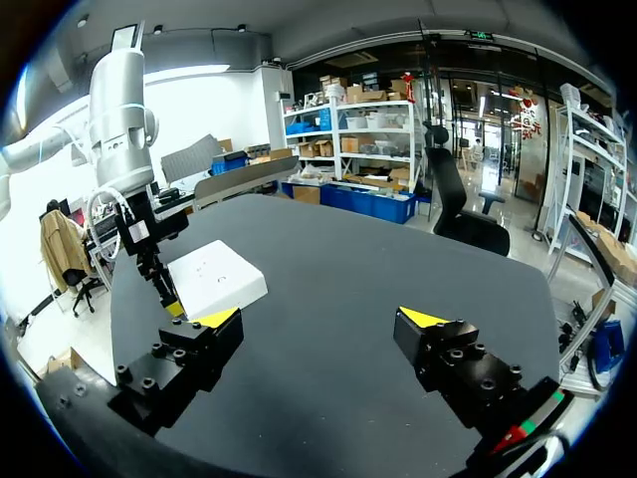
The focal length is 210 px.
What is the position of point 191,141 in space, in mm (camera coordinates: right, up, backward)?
(-2094, 1579, -2656)

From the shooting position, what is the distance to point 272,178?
2417 millimetres

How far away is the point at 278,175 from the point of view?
2.468 metres

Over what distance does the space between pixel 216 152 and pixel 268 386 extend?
343.4 centimetres

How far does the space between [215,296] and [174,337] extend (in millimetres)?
238

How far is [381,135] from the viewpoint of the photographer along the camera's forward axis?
268.8 centimetres

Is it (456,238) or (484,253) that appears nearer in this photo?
(484,253)

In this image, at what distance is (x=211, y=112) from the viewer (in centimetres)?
272.3

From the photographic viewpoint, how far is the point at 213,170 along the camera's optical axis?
89.08 inches

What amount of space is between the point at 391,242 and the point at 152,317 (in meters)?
0.516

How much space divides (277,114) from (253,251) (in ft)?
12.611

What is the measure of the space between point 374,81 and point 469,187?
2.791 meters

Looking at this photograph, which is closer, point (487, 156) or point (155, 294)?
point (155, 294)

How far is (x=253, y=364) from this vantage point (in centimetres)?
21.3

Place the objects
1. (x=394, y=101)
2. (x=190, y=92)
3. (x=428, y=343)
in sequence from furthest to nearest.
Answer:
(x=190, y=92)
(x=394, y=101)
(x=428, y=343)

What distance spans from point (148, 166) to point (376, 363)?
1.288 feet

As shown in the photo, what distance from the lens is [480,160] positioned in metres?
3.915

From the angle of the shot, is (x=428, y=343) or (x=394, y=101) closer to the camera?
(x=428, y=343)

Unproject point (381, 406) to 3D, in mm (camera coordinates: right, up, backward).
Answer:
(62, -170, -156)

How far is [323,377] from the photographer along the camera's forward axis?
0.197 metres

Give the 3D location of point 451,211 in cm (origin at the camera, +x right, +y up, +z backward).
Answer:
(85.0, 18.1, -116.9)

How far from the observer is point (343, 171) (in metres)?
3.154

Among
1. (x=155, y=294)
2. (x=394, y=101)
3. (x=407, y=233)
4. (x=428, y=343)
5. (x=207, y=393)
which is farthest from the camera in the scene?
(x=394, y=101)
